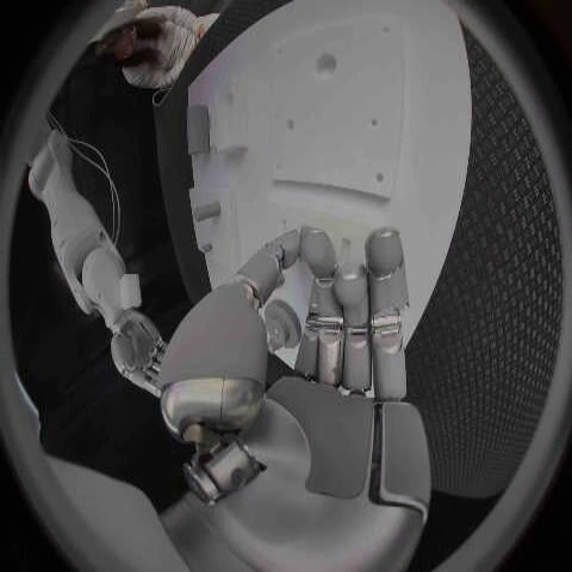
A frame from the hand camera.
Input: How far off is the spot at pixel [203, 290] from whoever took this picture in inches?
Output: 17.4
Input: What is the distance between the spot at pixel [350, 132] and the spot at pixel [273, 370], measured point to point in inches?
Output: 12.9
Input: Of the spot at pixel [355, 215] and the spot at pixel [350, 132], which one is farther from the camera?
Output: spot at pixel [355, 215]
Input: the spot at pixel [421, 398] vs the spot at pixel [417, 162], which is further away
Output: spot at pixel [421, 398]
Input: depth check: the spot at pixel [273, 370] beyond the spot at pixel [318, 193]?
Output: Yes
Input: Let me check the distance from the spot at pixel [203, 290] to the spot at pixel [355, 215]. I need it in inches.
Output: 17.6
